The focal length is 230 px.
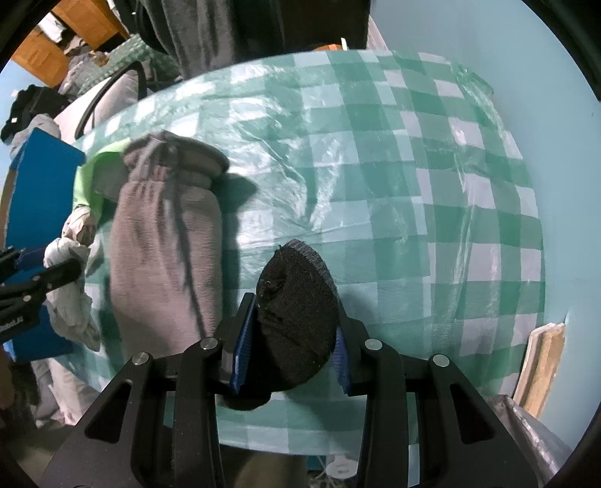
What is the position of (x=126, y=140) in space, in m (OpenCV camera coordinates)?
(-0.147, -0.092, 0.153)

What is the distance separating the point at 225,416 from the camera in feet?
0.502

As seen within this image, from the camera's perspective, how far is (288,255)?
0.096 meters

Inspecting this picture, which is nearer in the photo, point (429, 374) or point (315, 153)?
point (429, 374)

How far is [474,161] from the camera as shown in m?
0.146

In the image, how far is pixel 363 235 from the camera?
0.156m

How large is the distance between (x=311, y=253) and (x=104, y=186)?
19.8 centimetres

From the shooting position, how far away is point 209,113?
0.636 feet

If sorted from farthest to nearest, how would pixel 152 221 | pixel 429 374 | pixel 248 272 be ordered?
pixel 248 272, pixel 152 221, pixel 429 374

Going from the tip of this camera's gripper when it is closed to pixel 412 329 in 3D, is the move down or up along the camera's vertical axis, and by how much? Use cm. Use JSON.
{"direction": "down", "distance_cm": 2.5}

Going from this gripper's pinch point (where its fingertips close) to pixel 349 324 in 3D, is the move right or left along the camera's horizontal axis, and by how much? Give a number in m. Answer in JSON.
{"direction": "right", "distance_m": 0.023}

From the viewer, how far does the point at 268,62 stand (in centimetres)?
19.3

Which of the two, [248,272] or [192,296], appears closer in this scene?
[192,296]

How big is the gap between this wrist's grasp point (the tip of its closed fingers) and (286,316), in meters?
0.035

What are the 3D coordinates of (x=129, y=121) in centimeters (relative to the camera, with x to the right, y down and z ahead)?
(-21.1, -16.0, 21.7)

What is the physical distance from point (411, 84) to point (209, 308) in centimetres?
26.3

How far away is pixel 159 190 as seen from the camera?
0.440 feet

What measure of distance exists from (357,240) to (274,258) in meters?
0.079

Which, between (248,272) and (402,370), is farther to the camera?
(248,272)

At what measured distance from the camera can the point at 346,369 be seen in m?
0.068

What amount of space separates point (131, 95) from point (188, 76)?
2.373 feet

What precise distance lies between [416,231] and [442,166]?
0.063 metres

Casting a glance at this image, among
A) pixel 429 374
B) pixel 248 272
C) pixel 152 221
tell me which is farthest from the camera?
pixel 248 272

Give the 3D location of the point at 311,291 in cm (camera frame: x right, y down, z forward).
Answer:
(0.8, 1.9, 9.2)

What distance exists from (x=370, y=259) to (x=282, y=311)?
0.278ft

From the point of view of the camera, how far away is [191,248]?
14.2 centimetres

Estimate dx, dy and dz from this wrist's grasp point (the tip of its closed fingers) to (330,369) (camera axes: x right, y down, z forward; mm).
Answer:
(27, 54, 18)
